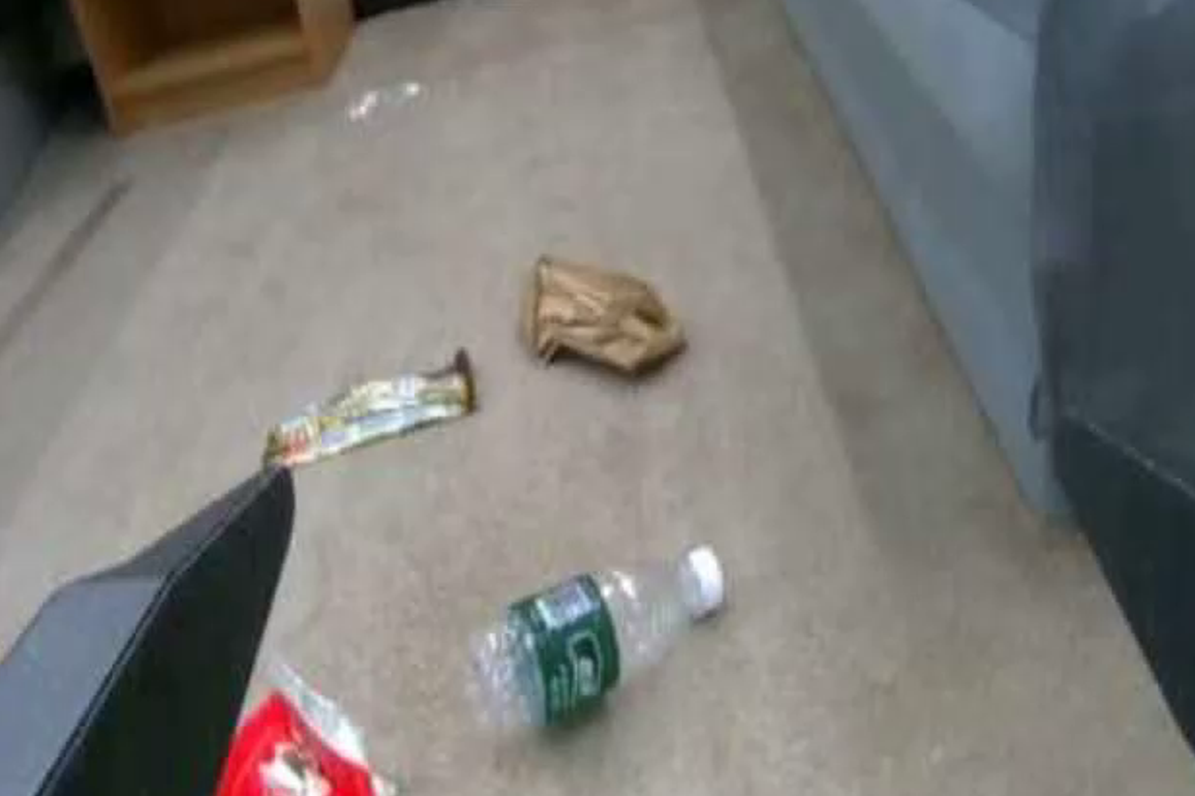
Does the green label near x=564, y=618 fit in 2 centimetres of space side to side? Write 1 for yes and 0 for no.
0
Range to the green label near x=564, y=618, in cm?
59.0 centimetres.
